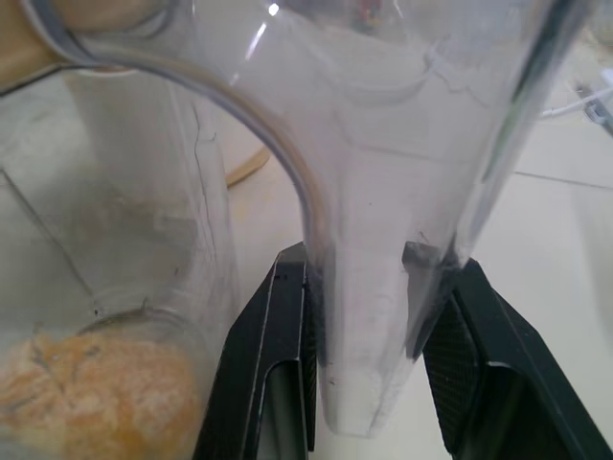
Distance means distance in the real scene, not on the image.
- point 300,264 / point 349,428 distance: 5.2 centimeters.
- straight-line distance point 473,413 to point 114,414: 8.7 centimeters.
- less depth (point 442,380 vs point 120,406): Point 442,380.
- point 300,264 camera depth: 7.5 centimeters.
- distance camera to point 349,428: 9.8 centimeters.
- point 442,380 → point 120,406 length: 8.2 centimeters.
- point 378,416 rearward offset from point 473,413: 3.2 centimeters.
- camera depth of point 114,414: 9.8 centimeters.
